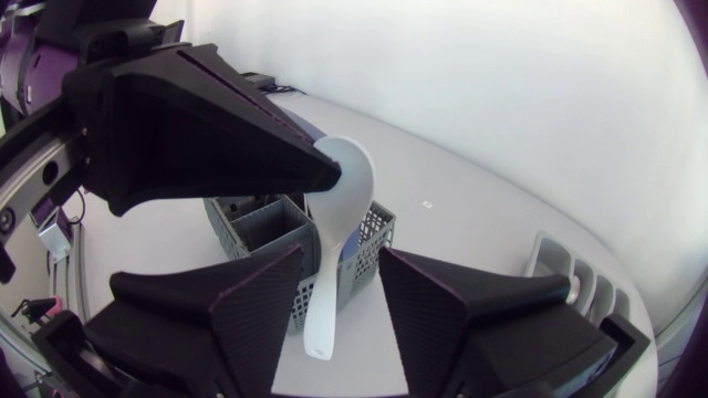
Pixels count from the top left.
What's the depth of the white spoon at (343, 194) in this frame (cm)? A rough figure will do.
=> 10 centimetres
Please tell me the depth of the point at (251, 188) as seen from the camera. I need it in cm. A rough figure will do.
=> 8 centimetres
Is the distance from the camera to the point at (243, 260) smaller than the distance from the camera to the point at (491, 222)? True or false?
=> true
